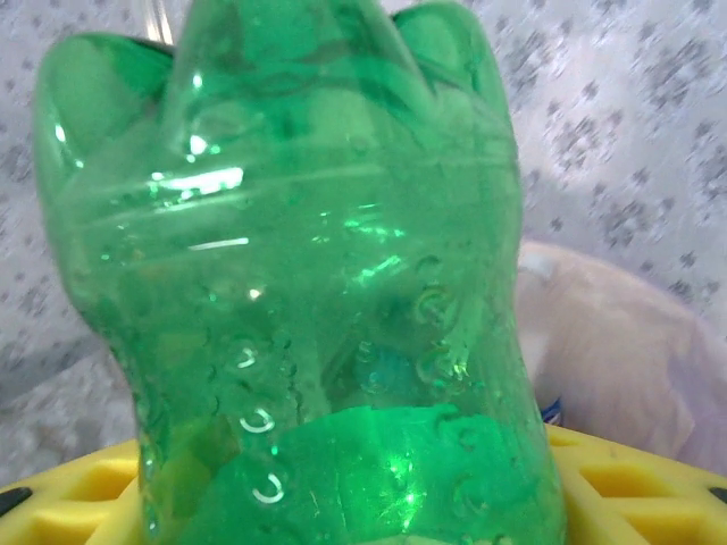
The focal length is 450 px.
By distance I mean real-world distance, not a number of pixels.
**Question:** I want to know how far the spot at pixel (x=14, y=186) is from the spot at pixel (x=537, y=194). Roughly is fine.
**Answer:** 26 inches

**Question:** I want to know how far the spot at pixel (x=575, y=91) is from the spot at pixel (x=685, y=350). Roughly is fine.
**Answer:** 9 inches

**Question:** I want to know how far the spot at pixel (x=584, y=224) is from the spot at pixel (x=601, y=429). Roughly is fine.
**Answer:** 8 inches

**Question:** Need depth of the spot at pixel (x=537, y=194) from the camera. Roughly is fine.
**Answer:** 18 inches

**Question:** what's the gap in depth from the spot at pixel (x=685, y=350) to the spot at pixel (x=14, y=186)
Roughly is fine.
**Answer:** 11 inches

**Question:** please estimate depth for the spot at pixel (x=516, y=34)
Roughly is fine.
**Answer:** 15 inches

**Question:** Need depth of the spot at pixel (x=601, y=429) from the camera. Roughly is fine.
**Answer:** 15 inches

